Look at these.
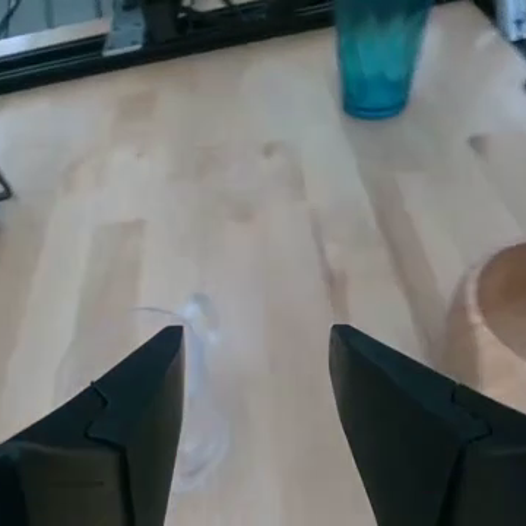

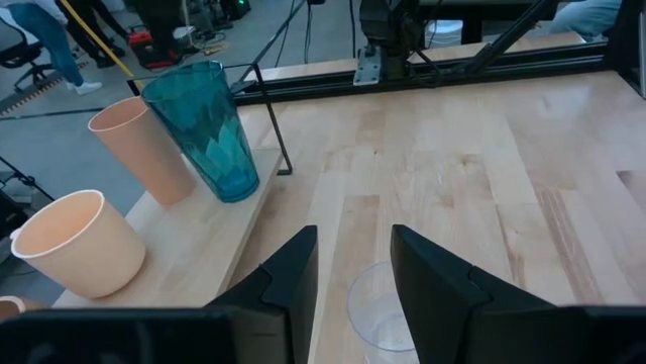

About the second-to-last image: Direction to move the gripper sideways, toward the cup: right.
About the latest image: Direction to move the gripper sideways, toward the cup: left.
